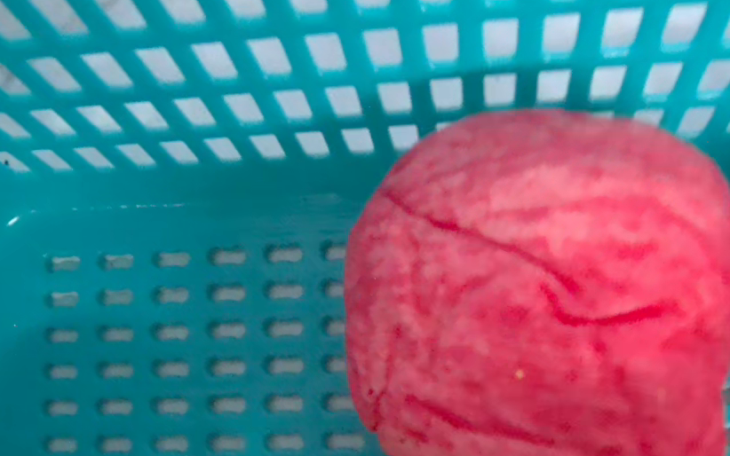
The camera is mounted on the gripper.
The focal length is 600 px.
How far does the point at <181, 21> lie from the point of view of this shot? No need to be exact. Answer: 4 in
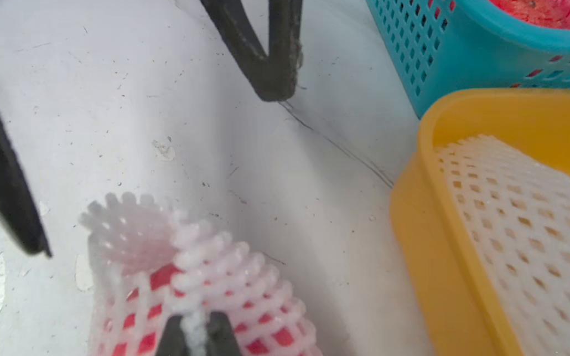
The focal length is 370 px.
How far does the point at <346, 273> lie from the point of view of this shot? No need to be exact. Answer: 9 in
